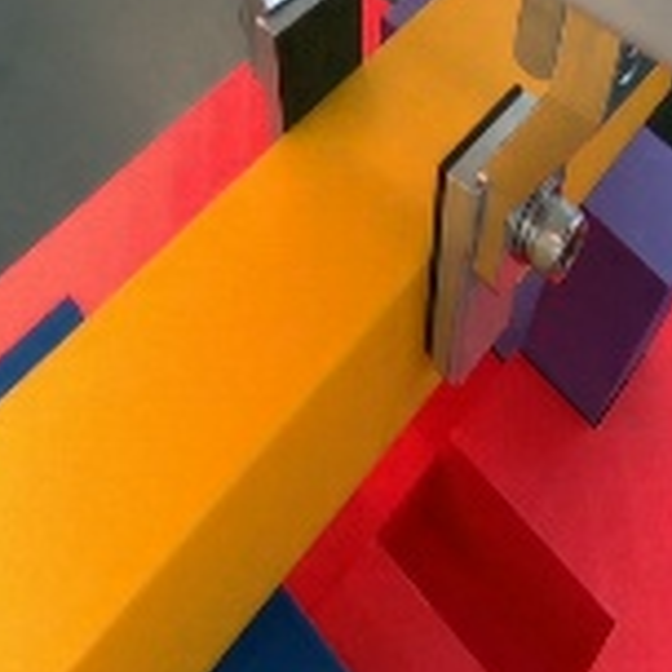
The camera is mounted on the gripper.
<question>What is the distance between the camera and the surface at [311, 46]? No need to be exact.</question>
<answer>roughly 13 centimetres</answer>
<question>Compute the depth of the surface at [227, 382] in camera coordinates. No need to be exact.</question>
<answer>roughly 11 centimetres</answer>
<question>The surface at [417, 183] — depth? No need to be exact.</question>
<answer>roughly 13 centimetres</answer>
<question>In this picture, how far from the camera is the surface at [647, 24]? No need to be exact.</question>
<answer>roughly 6 centimetres</answer>
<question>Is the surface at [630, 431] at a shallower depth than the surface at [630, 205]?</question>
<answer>no</answer>
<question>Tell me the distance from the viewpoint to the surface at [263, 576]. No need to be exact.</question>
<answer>roughly 12 centimetres</answer>
